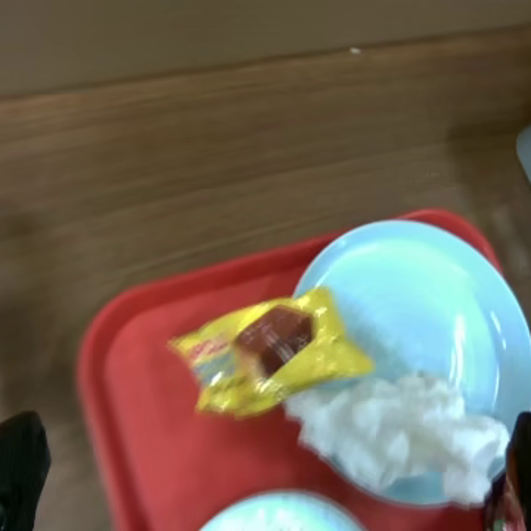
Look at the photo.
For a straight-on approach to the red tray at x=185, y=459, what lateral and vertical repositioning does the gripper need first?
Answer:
Left: 56 mm / down: 152 mm.
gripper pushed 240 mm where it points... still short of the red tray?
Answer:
No.
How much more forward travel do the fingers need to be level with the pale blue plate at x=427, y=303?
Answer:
Approx. 228 mm.
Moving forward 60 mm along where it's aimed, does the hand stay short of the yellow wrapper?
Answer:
Yes.
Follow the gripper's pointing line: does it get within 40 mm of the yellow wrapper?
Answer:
No.
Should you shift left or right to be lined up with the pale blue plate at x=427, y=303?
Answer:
Right.
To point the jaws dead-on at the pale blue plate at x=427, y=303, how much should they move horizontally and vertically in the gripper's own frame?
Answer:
Right: 105 mm / down: 103 mm.
